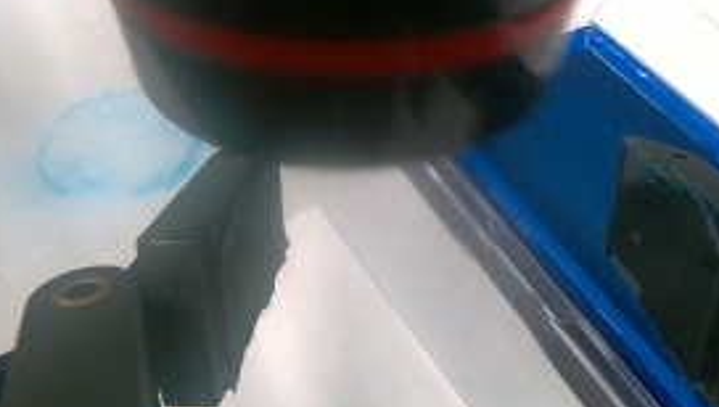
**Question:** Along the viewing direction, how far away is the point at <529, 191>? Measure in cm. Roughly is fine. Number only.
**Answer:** 16

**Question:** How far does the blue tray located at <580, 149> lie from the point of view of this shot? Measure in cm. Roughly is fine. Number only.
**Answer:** 17

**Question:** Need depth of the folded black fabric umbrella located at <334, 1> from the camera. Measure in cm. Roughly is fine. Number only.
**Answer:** Not in this picture

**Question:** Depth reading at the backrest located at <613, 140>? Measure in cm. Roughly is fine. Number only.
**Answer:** No backrest in this image

